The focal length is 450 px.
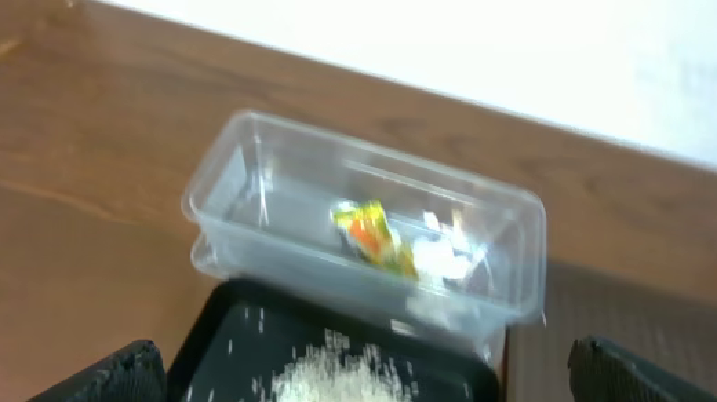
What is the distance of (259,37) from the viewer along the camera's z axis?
0.677 m

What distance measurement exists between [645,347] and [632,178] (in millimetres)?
259

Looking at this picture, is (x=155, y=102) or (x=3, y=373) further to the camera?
(x=155, y=102)

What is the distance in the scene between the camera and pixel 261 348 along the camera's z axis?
0.416 metres

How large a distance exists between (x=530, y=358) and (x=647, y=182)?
13.78 inches

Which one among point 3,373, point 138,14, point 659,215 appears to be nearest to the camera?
point 3,373

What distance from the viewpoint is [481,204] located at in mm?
459

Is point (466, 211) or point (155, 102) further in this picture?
point (155, 102)

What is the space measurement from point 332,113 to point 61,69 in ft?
1.204

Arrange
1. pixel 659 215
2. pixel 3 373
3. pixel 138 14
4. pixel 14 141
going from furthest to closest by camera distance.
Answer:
pixel 138 14 → pixel 659 215 → pixel 14 141 → pixel 3 373

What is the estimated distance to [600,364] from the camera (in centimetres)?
8.0

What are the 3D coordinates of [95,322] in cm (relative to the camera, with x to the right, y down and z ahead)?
(-24.2, 11.3, 41.2)

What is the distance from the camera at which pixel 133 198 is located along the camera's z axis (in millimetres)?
496

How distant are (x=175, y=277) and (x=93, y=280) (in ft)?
0.252

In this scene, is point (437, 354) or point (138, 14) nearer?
point (437, 354)

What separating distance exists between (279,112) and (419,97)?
20.9 centimetres

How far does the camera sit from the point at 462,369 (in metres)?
0.414

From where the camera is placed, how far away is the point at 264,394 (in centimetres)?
39.3

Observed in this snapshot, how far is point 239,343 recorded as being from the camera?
0.416 meters

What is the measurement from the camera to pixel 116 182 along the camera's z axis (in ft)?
1.659

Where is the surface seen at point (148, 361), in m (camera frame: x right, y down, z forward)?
(-0.043, 0.033, 0.091)

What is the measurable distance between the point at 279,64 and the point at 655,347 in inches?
23.54

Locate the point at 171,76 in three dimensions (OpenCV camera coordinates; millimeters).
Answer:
(-257, -172, 620)
